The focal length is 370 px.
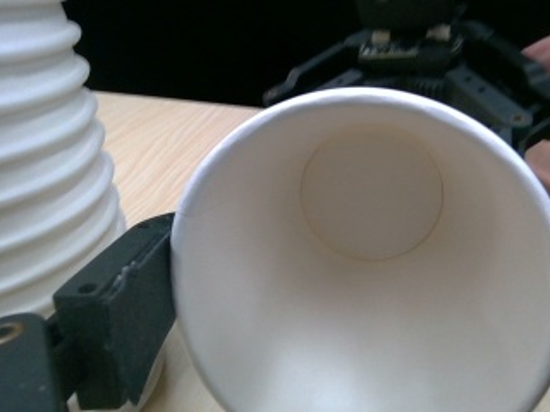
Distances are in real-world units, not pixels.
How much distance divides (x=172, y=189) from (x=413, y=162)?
275 millimetres

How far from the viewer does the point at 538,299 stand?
67 millimetres

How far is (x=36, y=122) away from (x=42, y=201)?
0.02 metres

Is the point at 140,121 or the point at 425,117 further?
the point at 140,121

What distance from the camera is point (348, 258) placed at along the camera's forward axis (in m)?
0.13

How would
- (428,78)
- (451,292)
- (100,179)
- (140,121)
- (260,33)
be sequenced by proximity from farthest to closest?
(260,33) → (140,121) → (428,78) → (100,179) → (451,292)

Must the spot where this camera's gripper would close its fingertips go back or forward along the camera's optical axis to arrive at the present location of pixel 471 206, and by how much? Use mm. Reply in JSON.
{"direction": "back", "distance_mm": 23}

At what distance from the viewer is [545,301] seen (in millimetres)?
65

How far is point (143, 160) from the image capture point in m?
0.40

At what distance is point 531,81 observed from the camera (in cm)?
14.4

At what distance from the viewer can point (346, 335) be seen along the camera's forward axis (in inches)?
3.89

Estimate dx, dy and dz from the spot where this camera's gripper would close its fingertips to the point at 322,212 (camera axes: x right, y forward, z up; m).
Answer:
(-0.003, 0.017, 0.005)

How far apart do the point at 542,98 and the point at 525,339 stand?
11.2 cm

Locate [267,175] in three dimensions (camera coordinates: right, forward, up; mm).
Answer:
(-2, 94, 7)

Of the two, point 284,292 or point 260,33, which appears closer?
point 284,292

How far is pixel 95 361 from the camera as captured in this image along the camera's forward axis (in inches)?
2.53

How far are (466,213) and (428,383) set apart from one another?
4.3 cm

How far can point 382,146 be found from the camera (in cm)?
11.3

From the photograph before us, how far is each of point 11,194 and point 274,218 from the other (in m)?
0.07

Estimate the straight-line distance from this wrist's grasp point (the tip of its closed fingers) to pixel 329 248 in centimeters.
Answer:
2.3

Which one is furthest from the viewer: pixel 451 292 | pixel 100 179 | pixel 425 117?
pixel 100 179

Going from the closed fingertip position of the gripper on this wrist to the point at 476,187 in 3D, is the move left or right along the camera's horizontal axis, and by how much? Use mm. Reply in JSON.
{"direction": "right", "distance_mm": 27}

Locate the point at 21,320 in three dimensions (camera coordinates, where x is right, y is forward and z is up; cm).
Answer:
(-4.2, 6.5, -1.9)

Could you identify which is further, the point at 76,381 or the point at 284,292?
the point at 284,292

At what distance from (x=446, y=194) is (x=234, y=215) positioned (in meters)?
0.07

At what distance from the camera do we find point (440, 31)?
0.17m

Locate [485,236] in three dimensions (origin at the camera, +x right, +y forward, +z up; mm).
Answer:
(50, 84, -7)
